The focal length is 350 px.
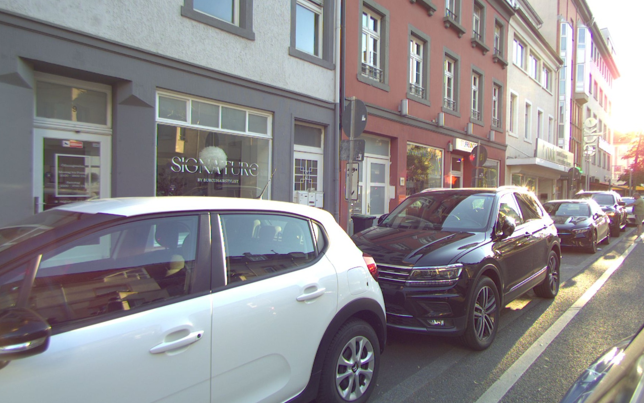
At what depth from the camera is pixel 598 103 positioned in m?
34.1

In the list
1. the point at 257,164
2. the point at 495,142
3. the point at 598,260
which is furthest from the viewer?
the point at 495,142

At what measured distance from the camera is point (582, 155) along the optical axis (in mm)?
29602

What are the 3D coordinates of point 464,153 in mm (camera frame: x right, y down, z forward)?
(5945, -1941, 14835)

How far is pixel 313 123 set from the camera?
8.27 m

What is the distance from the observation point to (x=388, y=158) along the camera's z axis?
10755 millimetres

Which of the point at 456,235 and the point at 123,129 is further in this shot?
the point at 123,129

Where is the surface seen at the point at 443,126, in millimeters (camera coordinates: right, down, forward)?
(4226, -2505, 12303)

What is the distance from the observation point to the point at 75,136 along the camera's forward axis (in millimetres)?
5324

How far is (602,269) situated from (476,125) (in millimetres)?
8278

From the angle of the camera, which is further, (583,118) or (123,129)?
(583,118)

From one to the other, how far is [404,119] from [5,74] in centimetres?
908

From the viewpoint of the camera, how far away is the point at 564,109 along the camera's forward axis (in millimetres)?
25432

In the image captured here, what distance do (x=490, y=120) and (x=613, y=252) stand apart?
7.41m

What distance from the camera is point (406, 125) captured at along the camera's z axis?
35.4ft

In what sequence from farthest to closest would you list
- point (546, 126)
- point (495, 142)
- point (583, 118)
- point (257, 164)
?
point (583, 118), point (546, 126), point (495, 142), point (257, 164)

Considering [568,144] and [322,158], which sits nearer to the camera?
[322,158]

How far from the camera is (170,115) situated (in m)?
5.92

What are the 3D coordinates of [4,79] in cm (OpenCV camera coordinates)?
(-401, -148, 432)

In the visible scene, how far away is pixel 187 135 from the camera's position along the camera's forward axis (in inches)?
407

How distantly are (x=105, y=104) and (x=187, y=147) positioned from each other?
5.57m

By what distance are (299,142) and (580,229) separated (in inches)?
316

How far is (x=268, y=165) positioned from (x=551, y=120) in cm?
2204
